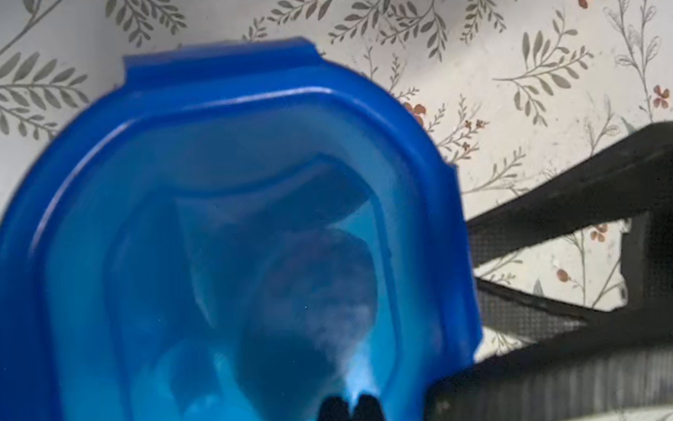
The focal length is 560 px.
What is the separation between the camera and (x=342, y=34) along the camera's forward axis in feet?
0.821

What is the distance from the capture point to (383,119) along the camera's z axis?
9.6 cm

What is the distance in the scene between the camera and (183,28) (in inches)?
8.86

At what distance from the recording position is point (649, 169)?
0.417 ft

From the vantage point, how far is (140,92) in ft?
0.271

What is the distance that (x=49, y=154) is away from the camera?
81 mm

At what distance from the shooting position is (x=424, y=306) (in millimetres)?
110

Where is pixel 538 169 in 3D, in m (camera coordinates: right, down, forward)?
(0.105, -0.022, 0.294)

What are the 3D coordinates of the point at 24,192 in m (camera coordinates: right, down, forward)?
(-0.044, -0.003, 0.080)

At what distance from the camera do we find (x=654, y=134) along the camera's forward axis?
132mm

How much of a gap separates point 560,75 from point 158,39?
0.207 meters

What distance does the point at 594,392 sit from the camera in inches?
3.68

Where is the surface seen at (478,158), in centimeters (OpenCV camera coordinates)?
(7.1, -2.6, 28.1)

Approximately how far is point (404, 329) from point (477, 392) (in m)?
0.016
